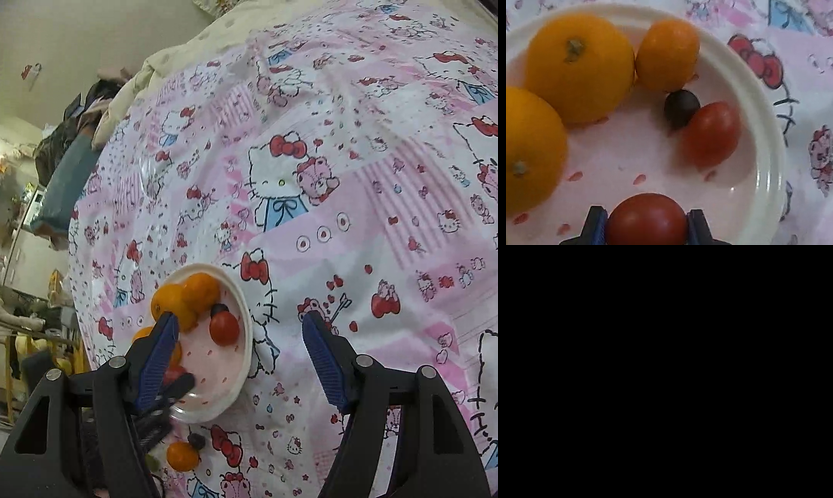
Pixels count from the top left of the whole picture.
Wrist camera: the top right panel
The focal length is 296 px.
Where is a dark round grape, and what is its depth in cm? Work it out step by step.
Pixel: (680, 108)
Opposite edges: (664, 115), (698, 99)
Size in the image = sqrt((698 - 664)^2 + (115 - 99)^2) = 38 px
Real size ≈ 2.3 cm
Distance = focal length * real size / size in the image = 296 * 2.3 / 38 = 17.9 cm
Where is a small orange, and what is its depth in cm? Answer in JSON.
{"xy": [667, 55], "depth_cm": 15.7}
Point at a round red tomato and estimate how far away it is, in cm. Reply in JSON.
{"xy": [645, 228], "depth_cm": 10.3}
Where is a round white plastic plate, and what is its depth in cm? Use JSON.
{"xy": [767, 141], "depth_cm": 16.5}
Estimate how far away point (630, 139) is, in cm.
17.9
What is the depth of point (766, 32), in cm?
20.4
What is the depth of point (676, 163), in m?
0.18
